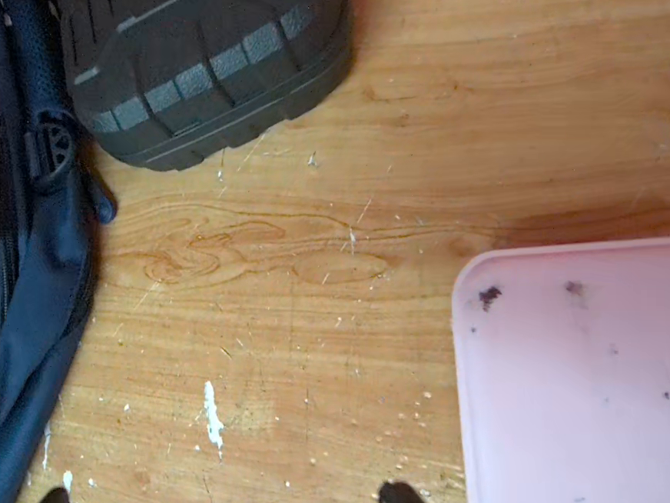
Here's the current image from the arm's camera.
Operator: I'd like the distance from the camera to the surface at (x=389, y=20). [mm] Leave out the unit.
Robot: 267
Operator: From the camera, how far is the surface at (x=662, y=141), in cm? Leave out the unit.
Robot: 23
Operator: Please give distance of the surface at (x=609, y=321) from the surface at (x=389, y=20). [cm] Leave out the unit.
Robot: 16
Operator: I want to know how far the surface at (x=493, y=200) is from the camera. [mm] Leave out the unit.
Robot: 241
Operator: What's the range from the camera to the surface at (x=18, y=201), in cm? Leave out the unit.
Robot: 25
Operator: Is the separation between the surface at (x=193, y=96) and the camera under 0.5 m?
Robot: Yes
